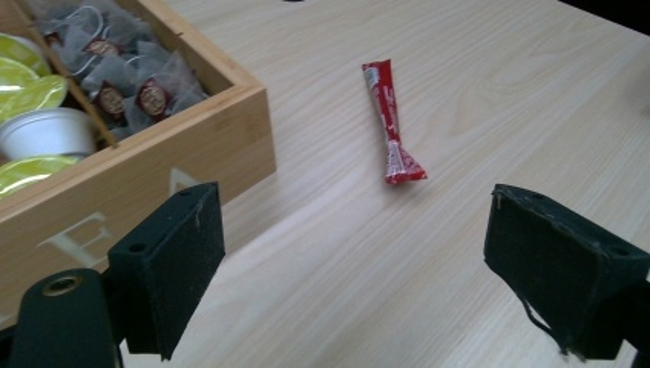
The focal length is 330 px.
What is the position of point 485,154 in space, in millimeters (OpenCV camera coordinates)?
(125, -24, 260)

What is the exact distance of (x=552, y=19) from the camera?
1.274 ft

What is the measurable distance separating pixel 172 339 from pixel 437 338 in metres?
0.152

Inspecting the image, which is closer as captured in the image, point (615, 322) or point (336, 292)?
point (615, 322)

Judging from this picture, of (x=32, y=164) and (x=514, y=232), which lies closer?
(x=514, y=232)

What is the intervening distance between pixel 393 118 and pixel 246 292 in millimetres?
162

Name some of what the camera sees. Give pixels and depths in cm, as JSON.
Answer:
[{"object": "box", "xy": [154, 177], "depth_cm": 16.9}, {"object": "red sachet", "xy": [391, 128], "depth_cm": 24.7}]

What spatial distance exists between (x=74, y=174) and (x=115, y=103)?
0.075 meters

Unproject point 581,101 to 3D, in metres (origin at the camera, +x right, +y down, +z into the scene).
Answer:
(0.235, -0.075, 0.302)

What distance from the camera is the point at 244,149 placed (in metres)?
0.204

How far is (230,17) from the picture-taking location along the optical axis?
0.368m

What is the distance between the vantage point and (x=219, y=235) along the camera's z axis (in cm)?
9.5

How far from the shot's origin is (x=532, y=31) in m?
0.371

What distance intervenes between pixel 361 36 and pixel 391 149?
0.179 metres

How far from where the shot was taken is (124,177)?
15.8 centimetres

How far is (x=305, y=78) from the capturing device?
0.307 meters

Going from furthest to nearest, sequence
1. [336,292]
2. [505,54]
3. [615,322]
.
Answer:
[505,54] > [336,292] > [615,322]

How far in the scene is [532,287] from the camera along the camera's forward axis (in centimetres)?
7.9
